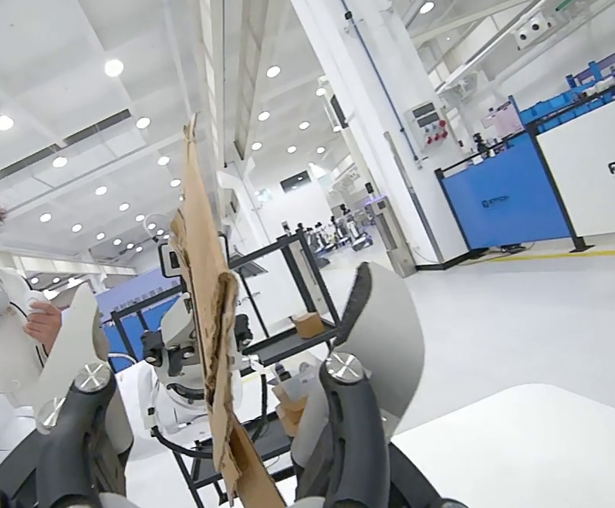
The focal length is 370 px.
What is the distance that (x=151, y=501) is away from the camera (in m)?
1.91

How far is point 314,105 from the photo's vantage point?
578.2cm

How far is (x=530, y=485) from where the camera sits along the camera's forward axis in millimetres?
438

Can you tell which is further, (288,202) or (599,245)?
(288,202)

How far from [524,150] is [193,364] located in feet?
12.52

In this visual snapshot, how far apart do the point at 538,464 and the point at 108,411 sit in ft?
1.77

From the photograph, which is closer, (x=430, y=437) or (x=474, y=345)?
(x=430, y=437)

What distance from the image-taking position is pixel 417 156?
3.90 m

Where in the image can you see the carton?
[206,317]

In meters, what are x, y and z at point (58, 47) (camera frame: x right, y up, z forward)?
(-2.428, 2.039, 3.282)

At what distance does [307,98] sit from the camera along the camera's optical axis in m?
5.75

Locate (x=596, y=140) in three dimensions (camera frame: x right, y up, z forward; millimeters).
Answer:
(2015, 787, 3001)

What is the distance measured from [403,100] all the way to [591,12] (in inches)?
109.12

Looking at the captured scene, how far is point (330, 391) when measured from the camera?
8.5 cm

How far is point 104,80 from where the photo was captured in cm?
397.0

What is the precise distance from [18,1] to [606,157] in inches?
185.56

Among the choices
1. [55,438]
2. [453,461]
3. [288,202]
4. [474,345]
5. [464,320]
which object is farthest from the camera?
[288,202]

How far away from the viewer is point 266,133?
5.73 metres
